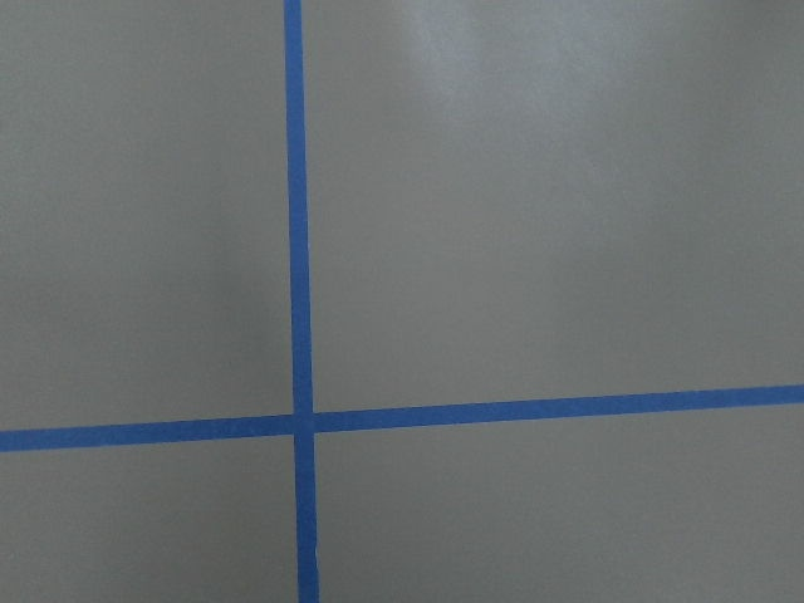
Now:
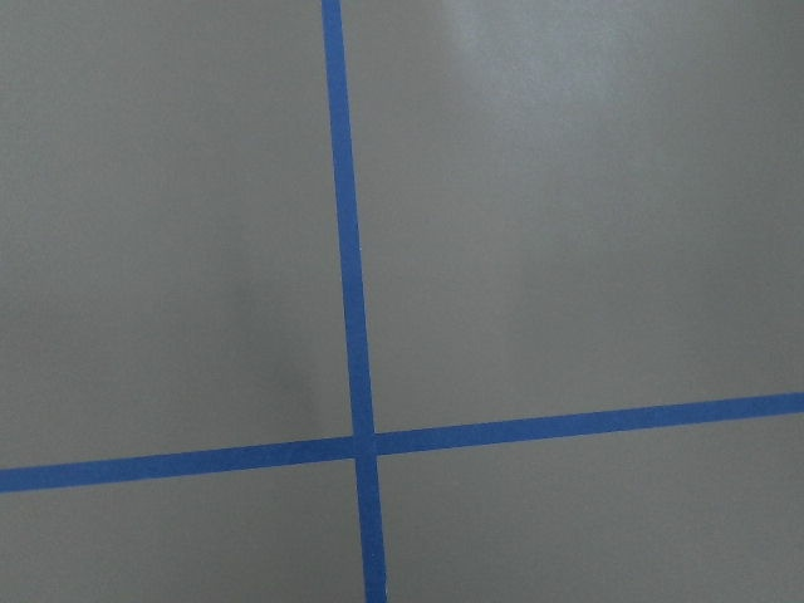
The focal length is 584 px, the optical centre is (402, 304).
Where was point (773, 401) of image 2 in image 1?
[681, 397]
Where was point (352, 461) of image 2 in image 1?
[291, 437]
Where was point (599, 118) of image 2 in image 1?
[537, 132]
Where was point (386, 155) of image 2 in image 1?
[336, 159]
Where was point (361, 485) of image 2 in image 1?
[298, 459]
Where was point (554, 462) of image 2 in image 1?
[476, 445]
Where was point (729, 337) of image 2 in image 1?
[644, 337]
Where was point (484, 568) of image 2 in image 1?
[406, 537]
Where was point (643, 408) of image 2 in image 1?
[561, 399]
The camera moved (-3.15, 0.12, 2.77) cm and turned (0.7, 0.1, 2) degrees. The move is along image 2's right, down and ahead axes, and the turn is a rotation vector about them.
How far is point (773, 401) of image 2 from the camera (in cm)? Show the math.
Match in image 1: (681, 397)
Lens distortion: small
Corrected for the turn = (681, 397) rotated by (-0.7, -0.1, -2) degrees = (683, 394)
Shift in x = 683 - 773 = -90 px
Pixels from centre = 683 - 402 = 281 px
Depth = (focal length * move right - pixels from centre * move ahead) / shift = (584 * (-3.15) - 281 * 2.77) / (-90) = (-1839.6 - 778.37) / (-90) = -2617.97 / (-90) = 29.1 cm
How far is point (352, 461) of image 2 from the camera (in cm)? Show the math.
Match in image 1: (291, 437)
Lens distortion: small
Corrected for the turn = (291, 437) rotated by (-0.7, -0.1, -2) degrees = (294, 448)
Shift in x = 294 - 352 = -58 px
Pixels from centre = 294 - 402 = -108 px
Depth = (focal length * move right - pixels from centre * move ahead) / shift = (584 * (-3.15) - (-108) * 2.77) / (-58) = (-1839.6 - (-299.16)) / (-58) = -1540.44 / (-58) = 26.6 cm
